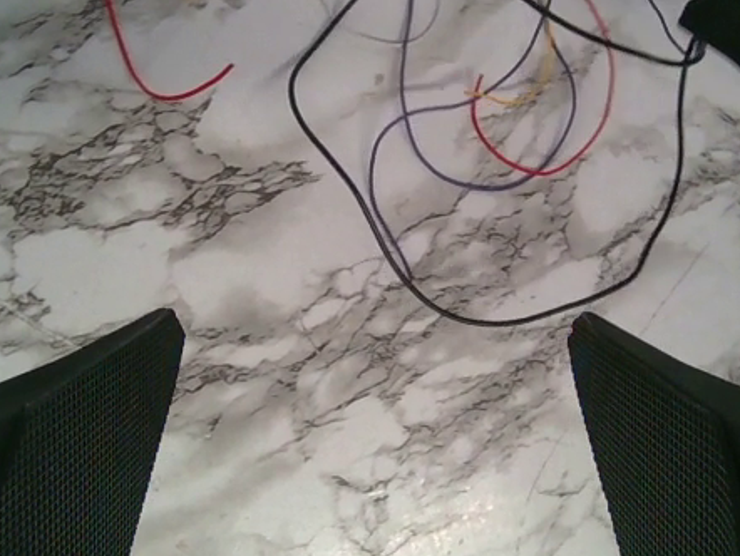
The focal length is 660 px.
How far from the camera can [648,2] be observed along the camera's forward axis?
366 mm

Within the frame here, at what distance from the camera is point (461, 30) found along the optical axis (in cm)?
32.0

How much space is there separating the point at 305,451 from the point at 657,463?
0.207m

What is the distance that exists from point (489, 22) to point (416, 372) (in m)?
0.179

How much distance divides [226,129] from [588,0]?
21.5 cm

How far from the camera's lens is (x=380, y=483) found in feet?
0.999

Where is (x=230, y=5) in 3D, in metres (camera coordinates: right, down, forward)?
(-0.060, -0.118, 0.278)

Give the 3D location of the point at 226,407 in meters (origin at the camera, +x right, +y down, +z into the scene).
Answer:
(-0.060, 0.054, 0.279)

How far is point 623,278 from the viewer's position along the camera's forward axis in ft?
1.174

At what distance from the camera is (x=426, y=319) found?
1.028 ft

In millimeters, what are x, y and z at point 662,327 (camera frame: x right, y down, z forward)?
(165, 28, 368)

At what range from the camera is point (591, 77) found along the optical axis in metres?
0.350

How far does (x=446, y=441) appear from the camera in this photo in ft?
1.040

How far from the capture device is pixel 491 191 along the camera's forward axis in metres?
0.326

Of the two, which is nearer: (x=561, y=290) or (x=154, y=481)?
(x=154, y=481)

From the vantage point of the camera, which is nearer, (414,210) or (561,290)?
(414,210)

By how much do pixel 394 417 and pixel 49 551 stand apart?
0.222 m

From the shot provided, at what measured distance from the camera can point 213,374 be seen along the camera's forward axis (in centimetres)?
27.7

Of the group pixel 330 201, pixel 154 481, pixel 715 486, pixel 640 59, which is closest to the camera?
pixel 715 486

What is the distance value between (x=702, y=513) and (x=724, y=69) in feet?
1.246

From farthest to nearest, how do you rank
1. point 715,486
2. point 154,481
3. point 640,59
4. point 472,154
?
point 640,59
point 472,154
point 154,481
point 715,486

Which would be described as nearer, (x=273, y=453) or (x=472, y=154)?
(x=273, y=453)

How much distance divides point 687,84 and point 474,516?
0.273 meters
